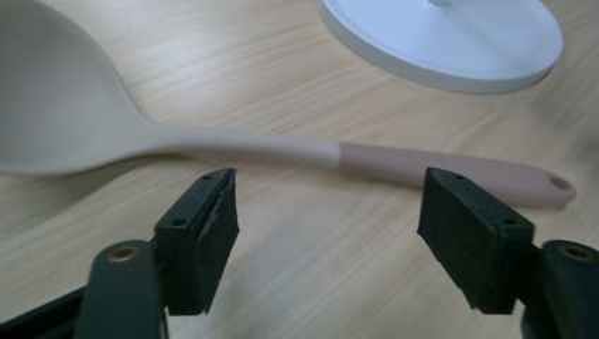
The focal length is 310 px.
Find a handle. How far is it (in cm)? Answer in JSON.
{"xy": [520, 184], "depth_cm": 15.6}
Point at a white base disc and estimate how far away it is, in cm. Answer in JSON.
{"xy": [479, 45], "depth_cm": 22.9}
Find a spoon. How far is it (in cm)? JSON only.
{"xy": [75, 127], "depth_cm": 15.4}
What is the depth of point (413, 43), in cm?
22.0
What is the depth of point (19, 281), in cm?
11.6
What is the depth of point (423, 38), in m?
0.224
